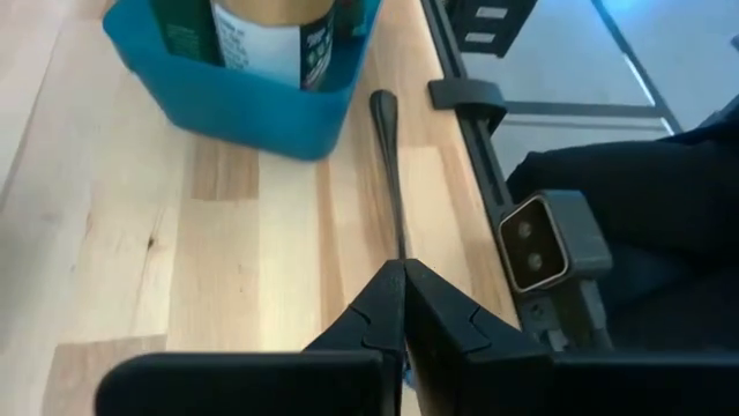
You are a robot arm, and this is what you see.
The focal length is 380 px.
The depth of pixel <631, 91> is 164.3 cm.
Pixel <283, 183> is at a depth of 22.8 cm.
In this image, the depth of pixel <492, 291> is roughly 21.6 cm.
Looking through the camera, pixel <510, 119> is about 143.6 cm away.
